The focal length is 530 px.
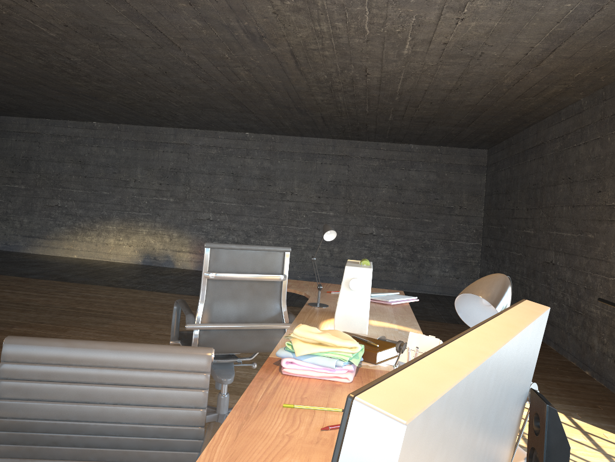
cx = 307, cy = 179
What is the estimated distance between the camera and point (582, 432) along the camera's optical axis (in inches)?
127

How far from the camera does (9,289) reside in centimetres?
610

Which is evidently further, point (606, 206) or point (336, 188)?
point (336, 188)

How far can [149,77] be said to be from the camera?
588cm

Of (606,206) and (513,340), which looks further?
(606,206)

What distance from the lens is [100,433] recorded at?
1235 mm

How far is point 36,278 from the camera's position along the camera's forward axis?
742 cm

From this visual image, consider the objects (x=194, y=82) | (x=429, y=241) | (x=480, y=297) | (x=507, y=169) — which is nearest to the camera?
(x=480, y=297)

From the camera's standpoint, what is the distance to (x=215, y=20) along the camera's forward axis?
3.85 metres

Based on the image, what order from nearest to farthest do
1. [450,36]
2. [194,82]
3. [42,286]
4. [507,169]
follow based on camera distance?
[450,36] < [194,82] < [42,286] < [507,169]

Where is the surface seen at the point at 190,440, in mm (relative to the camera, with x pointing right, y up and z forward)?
(-277, -618, 1259)

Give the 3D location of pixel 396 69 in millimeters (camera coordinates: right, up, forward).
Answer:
(790, 979, 4727)

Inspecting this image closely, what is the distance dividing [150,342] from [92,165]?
6.58 m

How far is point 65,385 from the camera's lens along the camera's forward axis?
4.01 feet

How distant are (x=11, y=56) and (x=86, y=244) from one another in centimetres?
533

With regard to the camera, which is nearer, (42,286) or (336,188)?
(42,286)

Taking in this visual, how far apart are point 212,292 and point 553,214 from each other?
4477 mm

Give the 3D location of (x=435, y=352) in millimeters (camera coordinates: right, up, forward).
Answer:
(85, -115, 351)

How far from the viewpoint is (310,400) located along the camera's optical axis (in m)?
1.33

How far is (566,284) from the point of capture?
524 centimetres

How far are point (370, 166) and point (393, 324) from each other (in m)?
7.26

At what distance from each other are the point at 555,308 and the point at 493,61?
280cm

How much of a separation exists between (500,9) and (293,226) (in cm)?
682
